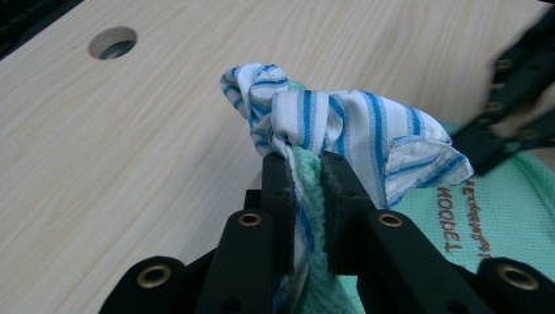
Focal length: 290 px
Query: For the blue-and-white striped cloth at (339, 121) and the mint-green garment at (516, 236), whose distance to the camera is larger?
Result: The mint-green garment.
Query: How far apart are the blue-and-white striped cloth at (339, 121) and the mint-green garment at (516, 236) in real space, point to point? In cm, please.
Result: Roughly 15.5 centimetres.
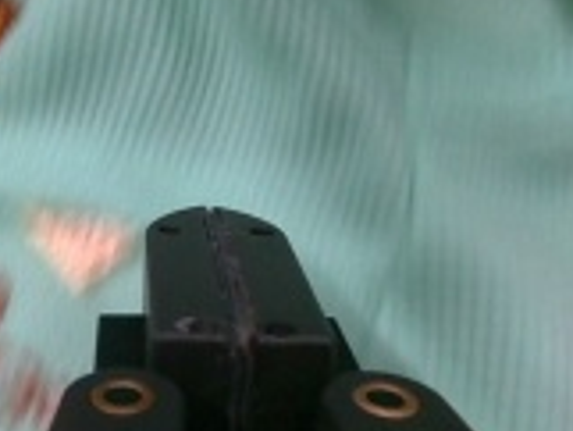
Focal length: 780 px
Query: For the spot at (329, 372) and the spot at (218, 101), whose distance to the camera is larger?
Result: The spot at (218, 101).
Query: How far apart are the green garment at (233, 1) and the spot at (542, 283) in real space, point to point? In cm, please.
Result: Roughly 8.5 centimetres.
